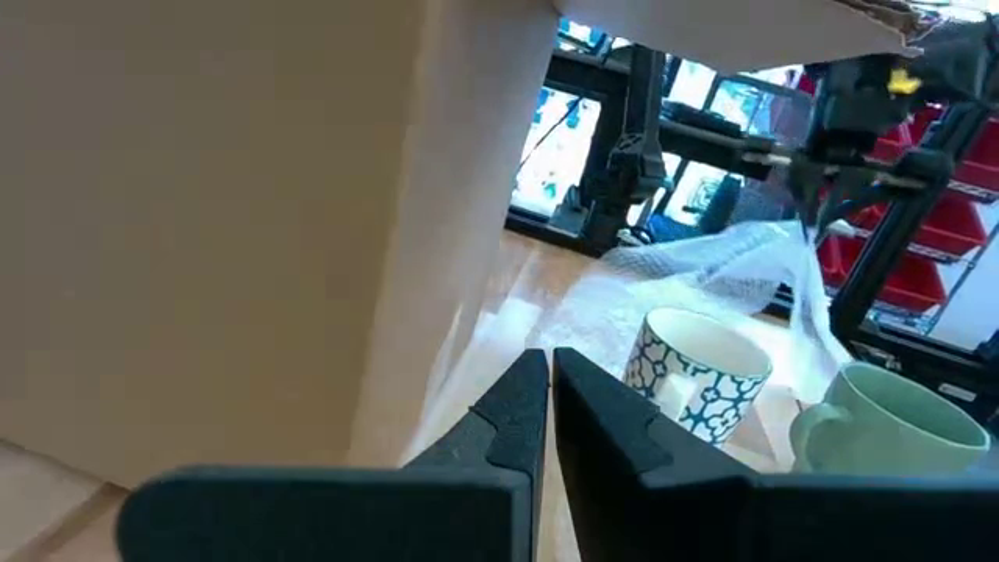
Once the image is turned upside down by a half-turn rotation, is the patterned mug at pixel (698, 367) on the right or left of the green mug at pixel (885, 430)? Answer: right
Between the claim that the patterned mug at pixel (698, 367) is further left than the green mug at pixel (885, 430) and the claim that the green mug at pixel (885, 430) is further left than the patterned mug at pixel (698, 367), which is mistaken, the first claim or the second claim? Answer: the second claim
